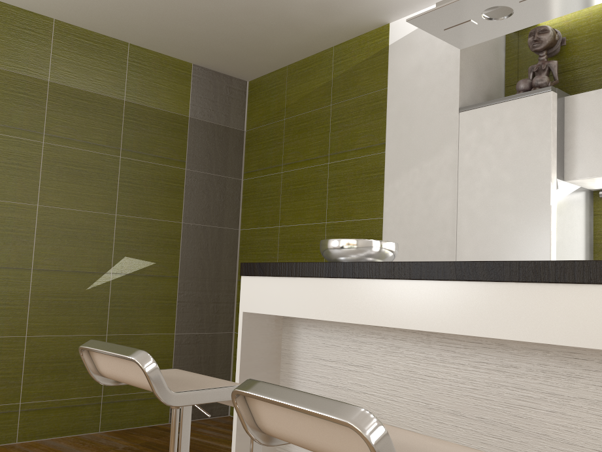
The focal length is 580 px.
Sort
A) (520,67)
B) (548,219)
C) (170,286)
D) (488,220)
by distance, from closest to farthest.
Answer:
1. (548,219)
2. (488,220)
3. (520,67)
4. (170,286)

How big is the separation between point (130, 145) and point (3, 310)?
139cm

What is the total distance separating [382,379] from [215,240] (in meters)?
2.84

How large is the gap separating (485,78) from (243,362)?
2.25m

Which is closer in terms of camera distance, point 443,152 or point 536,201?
point 536,201

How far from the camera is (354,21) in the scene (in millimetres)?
3720

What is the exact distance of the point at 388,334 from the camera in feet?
6.50

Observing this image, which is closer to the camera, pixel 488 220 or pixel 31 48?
pixel 488 220

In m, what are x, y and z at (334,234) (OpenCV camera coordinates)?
(0.23, 0.06, 3.91)

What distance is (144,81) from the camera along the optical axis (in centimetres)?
431

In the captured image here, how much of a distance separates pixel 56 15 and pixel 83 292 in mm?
1841

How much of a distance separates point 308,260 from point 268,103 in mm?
1375

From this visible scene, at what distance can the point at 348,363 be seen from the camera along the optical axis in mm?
2112

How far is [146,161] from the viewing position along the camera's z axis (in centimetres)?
428

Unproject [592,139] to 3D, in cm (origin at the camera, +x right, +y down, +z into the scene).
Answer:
(141, -42, 279)

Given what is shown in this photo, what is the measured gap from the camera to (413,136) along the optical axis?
347 cm

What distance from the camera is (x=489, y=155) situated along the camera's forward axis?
306cm

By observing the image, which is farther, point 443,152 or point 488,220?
point 443,152

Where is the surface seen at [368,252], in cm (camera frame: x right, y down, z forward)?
(25, 10, 216)

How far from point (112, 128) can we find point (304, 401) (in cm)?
353

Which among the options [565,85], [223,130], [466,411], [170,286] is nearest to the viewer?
[466,411]

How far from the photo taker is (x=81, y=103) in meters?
3.99

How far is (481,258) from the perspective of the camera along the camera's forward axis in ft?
9.95
